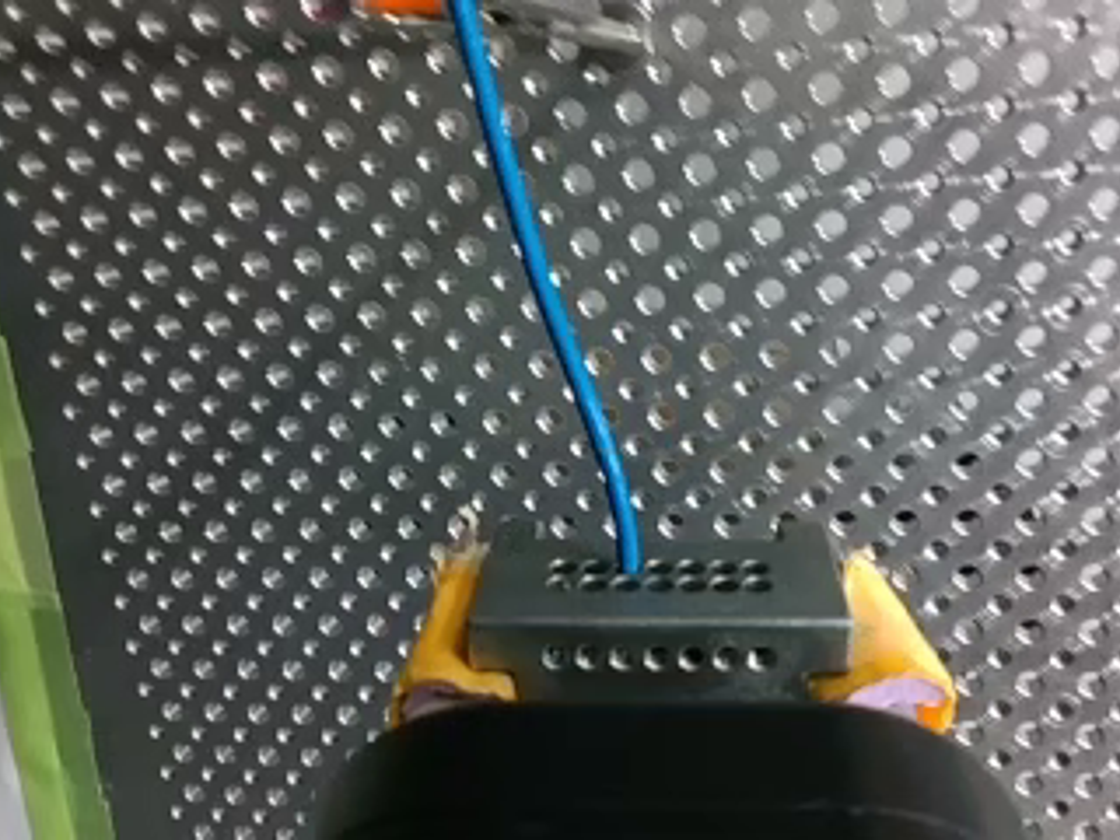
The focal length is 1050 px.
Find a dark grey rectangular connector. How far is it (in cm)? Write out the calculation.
Location: (712, 628)
Opposite edges: (474, 612), (845, 612)
Size in the image = 845 - 474 = 371 px
Physical size ≈ 4.0 cm
Distance = focal length · physical size / size in the image = 1050 · 4.0 / 371 = 11.3 cm
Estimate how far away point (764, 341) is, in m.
0.347
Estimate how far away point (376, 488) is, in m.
0.392
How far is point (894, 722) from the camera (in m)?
0.084
